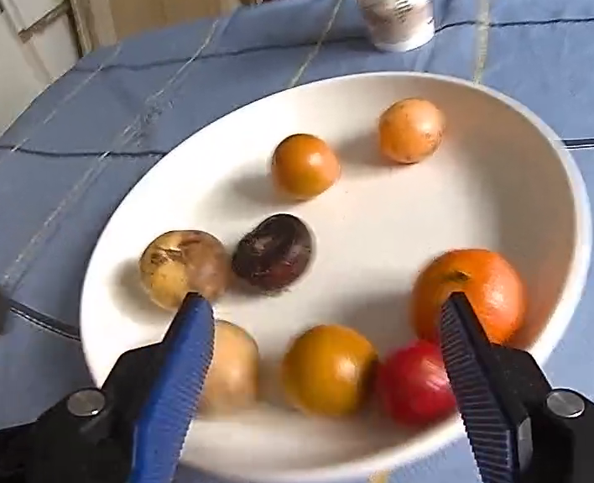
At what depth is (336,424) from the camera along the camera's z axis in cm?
20.0

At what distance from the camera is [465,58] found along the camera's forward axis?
1.211 ft

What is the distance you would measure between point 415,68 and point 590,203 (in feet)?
0.639

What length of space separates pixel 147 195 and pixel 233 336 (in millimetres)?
136

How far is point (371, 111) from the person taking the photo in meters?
0.322

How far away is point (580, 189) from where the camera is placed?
0.669 feet

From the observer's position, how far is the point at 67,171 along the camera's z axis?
44.7 cm

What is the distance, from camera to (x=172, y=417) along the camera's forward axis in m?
0.092

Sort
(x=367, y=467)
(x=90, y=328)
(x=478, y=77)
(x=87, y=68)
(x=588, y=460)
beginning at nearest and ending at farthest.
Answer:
(x=588, y=460) < (x=367, y=467) < (x=90, y=328) < (x=478, y=77) < (x=87, y=68)

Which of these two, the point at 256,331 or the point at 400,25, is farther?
the point at 400,25

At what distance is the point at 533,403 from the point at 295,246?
0.179m

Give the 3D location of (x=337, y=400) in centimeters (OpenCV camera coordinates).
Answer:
(1.5, 6.0, 18.8)

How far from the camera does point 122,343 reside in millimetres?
251

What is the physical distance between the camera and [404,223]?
10.52 inches

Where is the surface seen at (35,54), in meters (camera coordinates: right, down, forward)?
(-0.828, -0.554, 1.391)

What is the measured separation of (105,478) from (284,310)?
0.187 m

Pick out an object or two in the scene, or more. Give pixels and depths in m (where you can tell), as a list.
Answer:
- red fruit (413, 381): 0.173 m
- orange (473, 294)
- white plate (536, 138): 0.238 m
- tan round fruit (232, 364): 0.210 m

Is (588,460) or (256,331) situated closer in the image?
(588,460)
